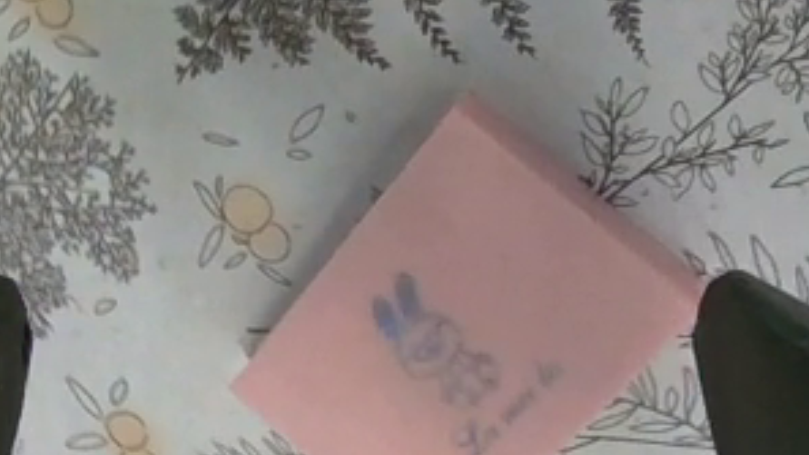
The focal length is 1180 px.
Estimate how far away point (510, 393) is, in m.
0.201
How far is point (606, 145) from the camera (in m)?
0.195
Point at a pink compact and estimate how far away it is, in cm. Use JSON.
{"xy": [497, 301], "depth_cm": 19.7}
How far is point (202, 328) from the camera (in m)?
0.233
